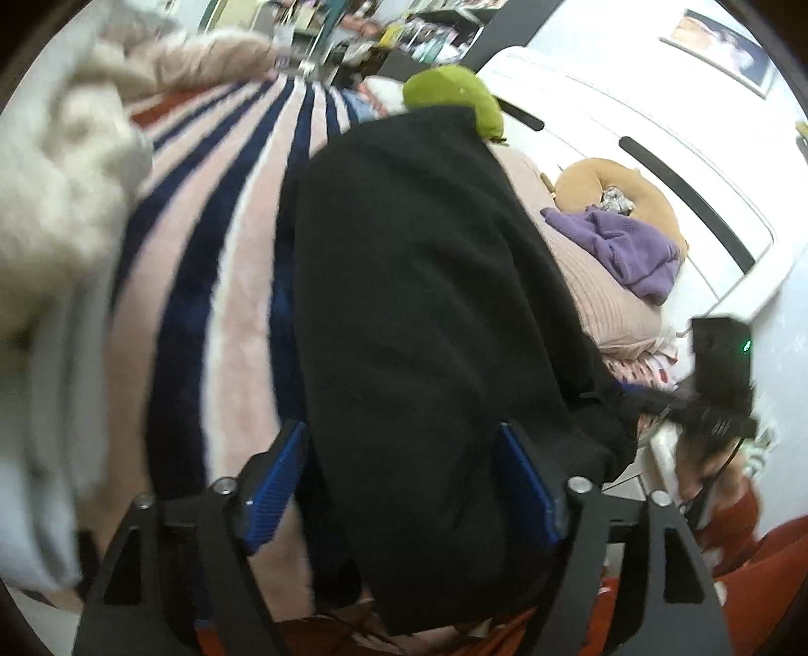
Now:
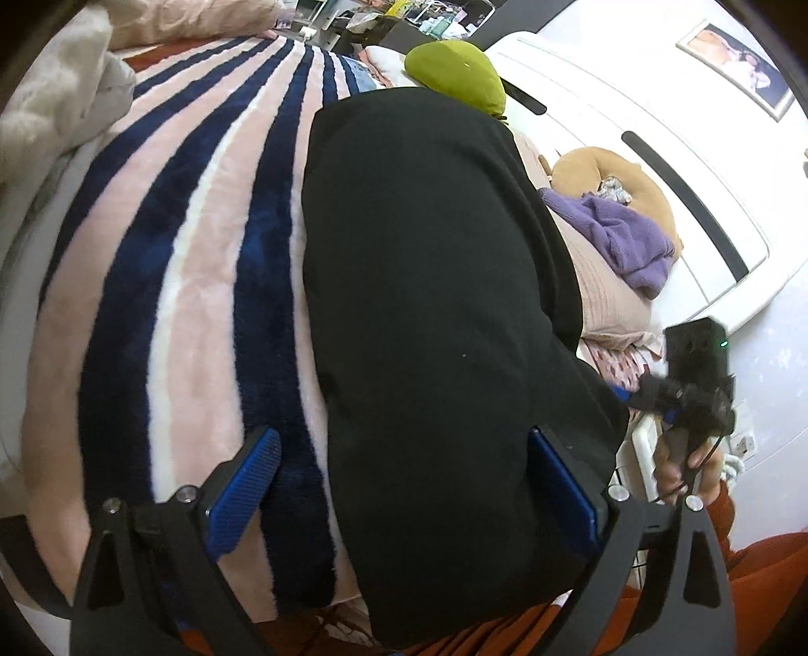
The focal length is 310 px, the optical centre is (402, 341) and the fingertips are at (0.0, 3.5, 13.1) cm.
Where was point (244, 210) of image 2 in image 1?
[268, 268]
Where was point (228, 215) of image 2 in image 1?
[254, 273]
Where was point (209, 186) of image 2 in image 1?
[234, 246]
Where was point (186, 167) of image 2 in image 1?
[211, 228]
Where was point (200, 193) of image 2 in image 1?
[227, 253]
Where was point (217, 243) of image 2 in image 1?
[248, 301]
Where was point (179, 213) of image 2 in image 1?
[211, 274]
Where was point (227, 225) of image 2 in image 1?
[254, 283]
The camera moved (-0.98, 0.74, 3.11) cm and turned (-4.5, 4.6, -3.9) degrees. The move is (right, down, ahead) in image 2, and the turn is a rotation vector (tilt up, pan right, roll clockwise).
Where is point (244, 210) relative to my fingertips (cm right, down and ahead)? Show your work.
In image 1: (268, 268)
Lens distortion: too large to triangulate
Depth ~ 18.3 cm
Right of the camera ~ -11.1 cm
Down from the camera ~ -9.2 cm
Offset = (right, down, depth) - fingertips = (-11.1, -9.2, 18.3) - (0.0, 3.5, 13.1) = (-11.1, -12.7, 5.2) cm
If I closed now, would that point be between the fingertips? no
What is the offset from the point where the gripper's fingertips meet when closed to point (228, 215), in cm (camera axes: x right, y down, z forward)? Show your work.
In image 1: (254, 273)
Lens distortion: too large to triangulate
Depth ~ 17.3 cm
Right of the camera ~ -11.8 cm
Down from the camera ~ -8.5 cm
Offset = (right, down, depth) - fingertips = (-11.8, -8.5, 17.3) - (0.0, 3.5, 13.1) = (-11.8, -12.0, 4.2) cm
If I closed now, would that point be between the fingertips? no
